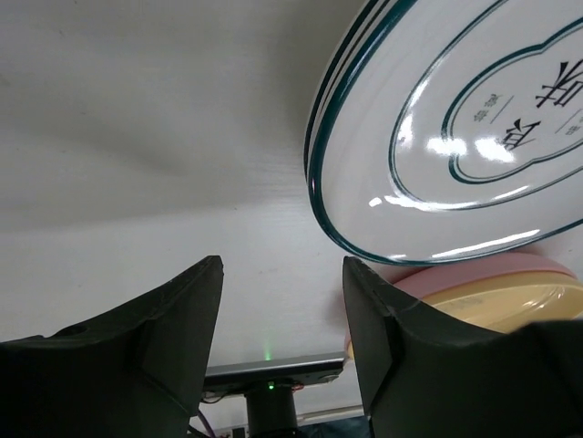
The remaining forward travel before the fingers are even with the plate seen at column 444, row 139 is 3.3 cm.
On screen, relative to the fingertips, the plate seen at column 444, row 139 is higher.
